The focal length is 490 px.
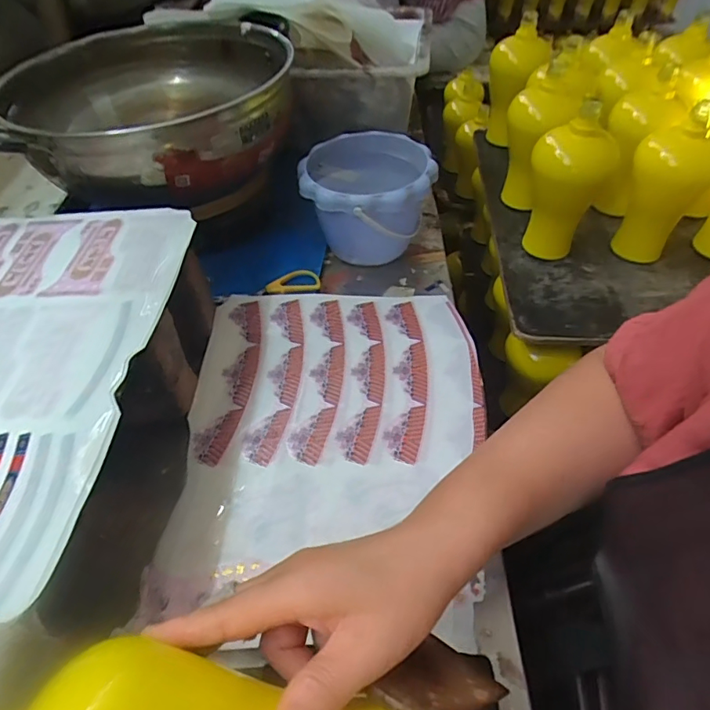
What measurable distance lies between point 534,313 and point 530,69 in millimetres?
573

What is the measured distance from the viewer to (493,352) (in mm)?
925

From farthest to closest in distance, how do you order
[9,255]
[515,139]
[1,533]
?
[515,139]
[9,255]
[1,533]

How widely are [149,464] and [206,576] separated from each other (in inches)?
4.71

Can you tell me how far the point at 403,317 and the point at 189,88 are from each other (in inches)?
15.71

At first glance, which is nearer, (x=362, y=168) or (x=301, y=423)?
(x=301, y=423)

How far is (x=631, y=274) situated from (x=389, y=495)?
52.5 cm

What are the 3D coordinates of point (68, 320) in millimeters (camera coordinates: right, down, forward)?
(-226, -27, 390)

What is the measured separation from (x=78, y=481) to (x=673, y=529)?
0.33 metres

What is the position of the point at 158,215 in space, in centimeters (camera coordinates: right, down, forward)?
(-19.0, -13.5, 47.8)

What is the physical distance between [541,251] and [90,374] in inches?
26.28

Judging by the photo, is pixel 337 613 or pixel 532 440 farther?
pixel 532 440

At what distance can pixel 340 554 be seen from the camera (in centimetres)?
25.6

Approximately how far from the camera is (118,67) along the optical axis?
0.73m

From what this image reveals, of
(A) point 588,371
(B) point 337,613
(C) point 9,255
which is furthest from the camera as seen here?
(C) point 9,255

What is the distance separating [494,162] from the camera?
997 mm

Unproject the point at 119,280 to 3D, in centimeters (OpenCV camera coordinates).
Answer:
(-20.0, -6.3, 41.9)

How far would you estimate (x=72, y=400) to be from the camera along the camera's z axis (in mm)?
340

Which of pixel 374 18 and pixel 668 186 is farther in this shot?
pixel 374 18

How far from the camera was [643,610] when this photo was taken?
0.25 m

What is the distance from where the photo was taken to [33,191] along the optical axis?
0.70 meters

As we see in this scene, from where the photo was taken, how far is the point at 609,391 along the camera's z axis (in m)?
0.34

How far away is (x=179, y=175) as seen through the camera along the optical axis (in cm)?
50.3
